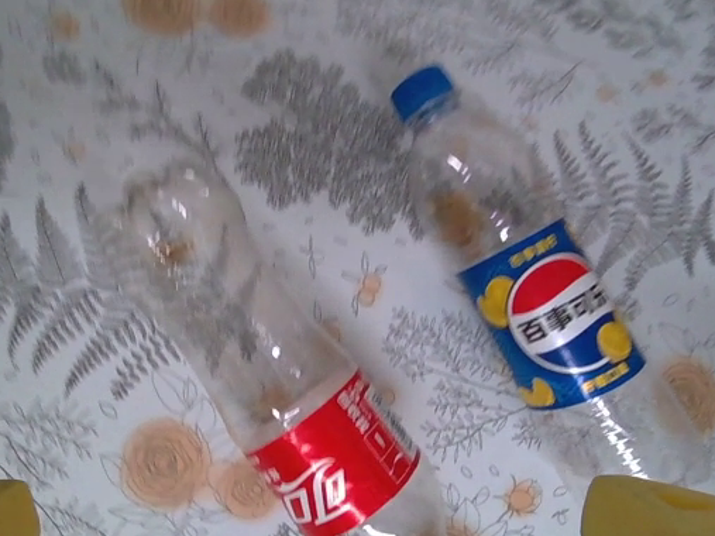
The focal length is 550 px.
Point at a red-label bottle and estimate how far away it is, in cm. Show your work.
Position in the image: (329, 480)
Edge pixels: (285, 507), (387, 422)
Size in the image = sqrt((387 - 285)**2 + (507 - 422)**2) = 133 px
Real size ~ 5.3 cm
Depth = focal length * real size / size in the image = 550 * 5.3 / 133 = 21.9 cm
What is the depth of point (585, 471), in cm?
25.8
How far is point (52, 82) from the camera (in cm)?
27.4
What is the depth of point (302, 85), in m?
0.299
